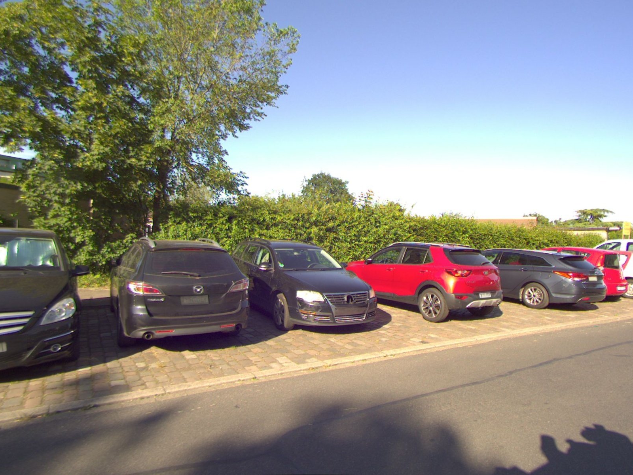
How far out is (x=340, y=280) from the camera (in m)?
6.39

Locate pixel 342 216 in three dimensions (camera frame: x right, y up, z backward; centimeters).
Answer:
(93, 71, -1389)

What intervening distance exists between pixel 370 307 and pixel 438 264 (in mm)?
2024

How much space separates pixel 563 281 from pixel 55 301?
1029cm

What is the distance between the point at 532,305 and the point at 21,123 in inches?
491

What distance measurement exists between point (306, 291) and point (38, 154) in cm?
807

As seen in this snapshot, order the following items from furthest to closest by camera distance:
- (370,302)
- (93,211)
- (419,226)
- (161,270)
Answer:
(419,226), (93,211), (370,302), (161,270)

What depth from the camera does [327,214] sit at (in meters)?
13.6

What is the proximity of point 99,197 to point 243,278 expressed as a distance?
6.70 metres

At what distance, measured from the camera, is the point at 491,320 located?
791cm

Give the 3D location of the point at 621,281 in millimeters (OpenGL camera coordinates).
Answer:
(9117, -1269, -11749)

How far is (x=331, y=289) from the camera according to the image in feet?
21.0

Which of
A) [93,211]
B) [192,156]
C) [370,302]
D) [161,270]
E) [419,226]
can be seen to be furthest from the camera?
[419,226]

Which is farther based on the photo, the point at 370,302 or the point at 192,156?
the point at 192,156

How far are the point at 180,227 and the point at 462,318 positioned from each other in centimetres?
768

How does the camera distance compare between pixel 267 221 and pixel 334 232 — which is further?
pixel 334 232

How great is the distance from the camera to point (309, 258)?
29.1ft

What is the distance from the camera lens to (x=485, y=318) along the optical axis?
8034 millimetres

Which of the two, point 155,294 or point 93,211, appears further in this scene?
point 93,211

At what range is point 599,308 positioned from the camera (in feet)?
32.0

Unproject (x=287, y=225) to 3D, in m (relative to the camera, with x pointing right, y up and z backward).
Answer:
(-0.94, 0.38, -12.78)

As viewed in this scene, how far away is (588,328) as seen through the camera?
24.0 feet

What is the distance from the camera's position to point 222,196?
11.3 m
